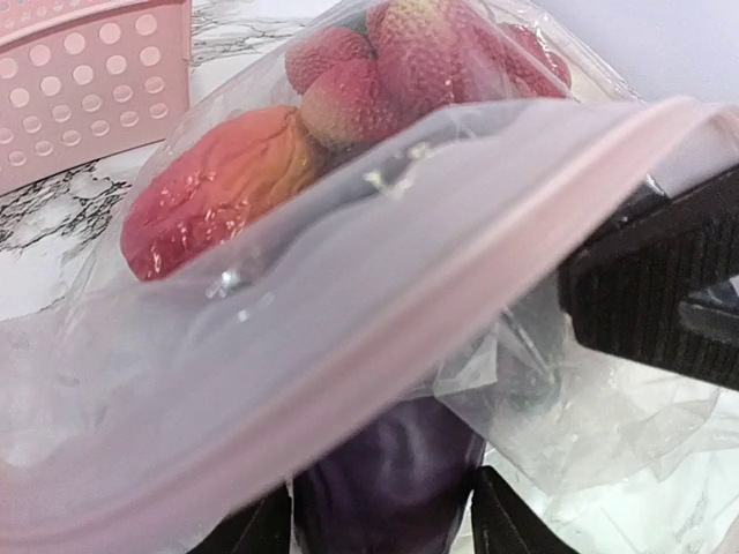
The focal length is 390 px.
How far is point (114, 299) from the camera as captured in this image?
0.424 feet

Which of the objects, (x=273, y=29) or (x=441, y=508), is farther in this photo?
(x=273, y=29)

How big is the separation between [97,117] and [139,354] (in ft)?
0.36

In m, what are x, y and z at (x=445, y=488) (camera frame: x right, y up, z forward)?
(0.016, -0.046, 0.080)

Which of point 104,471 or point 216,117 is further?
point 216,117

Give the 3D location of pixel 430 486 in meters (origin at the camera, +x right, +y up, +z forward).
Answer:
(0.012, -0.045, 0.079)

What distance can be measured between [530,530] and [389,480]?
0.106 feet

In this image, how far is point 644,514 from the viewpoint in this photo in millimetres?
142

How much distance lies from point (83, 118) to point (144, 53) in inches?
1.65

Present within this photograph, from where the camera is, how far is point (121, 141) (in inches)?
6.03

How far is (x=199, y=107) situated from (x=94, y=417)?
162 mm

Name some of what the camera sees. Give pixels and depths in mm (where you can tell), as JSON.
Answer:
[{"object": "bag", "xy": [348, 300]}, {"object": "food", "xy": [219, 191]}, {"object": "bagged eggplant", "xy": [388, 479], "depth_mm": 78}, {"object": "strip", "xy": [485, 248]}]

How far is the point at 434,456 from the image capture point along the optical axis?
0.08m

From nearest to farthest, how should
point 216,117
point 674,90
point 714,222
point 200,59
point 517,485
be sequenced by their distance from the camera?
1. point 714,222
2. point 517,485
3. point 216,117
4. point 200,59
5. point 674,90

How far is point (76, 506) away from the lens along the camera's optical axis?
0.09 m

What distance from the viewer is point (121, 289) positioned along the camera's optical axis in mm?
131

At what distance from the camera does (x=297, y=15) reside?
26.2 cm

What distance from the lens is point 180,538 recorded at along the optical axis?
100mm
